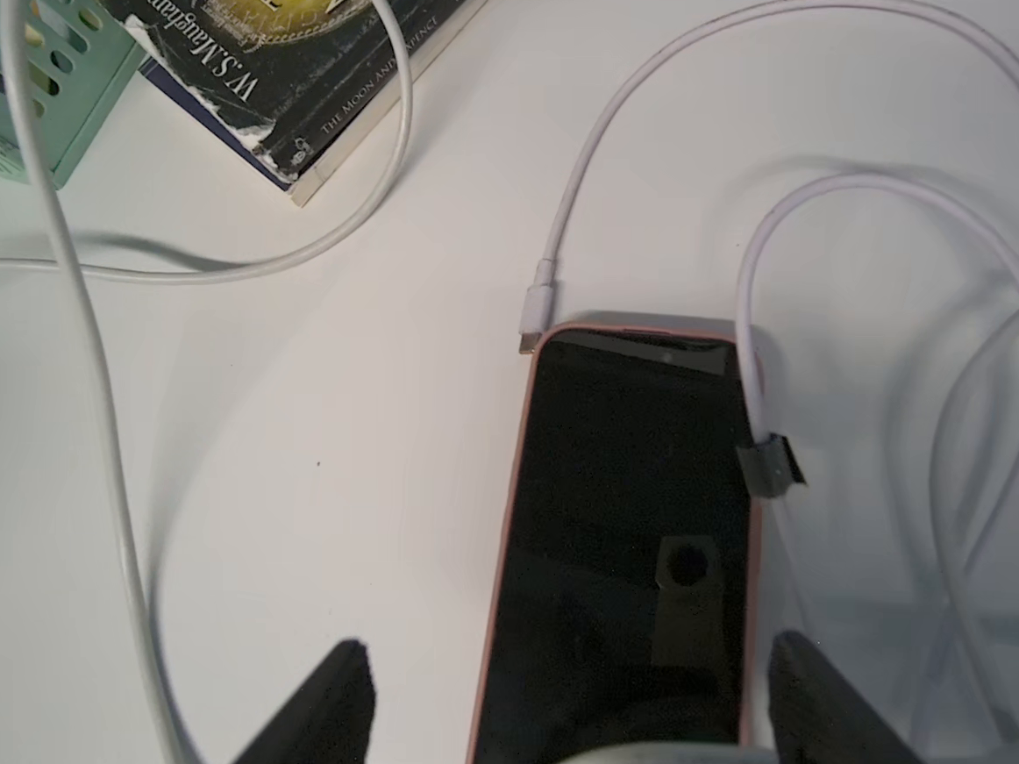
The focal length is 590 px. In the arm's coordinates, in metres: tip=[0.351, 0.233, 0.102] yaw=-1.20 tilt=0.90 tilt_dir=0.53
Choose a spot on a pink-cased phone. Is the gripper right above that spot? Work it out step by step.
Pink-cased phone: at (625, 504)
Where the gripper would land: (613, 637)
Error right in the picture: about 0.004 m
Error up in the picture: about 0.033 m
Picture right, in the arm's axes = (cos(yaw), sin(yaw)) = (cos(-1.20), sin(-1.20)) = (0.362, -0.932)
Picture up, in the arm's axes = (-sin(yaw), cos(yaw)) = (0.932, 0.362)
Move = error right * picture right + error up * picture up = 0.004 * (0.362, -0.932) + 0.033 * (0.932, 0.362) = (0.032, 0.008) m
Goal = tip + move = (0.351, 0.233) + (0.032, 0.008) = (0.383, 0.241) m
Length of the move = sqrt(0.032^2 + 0.008^2) = 0.033 m
Lined up (within 0.02 m)? 0.033 >= 0.02, so no
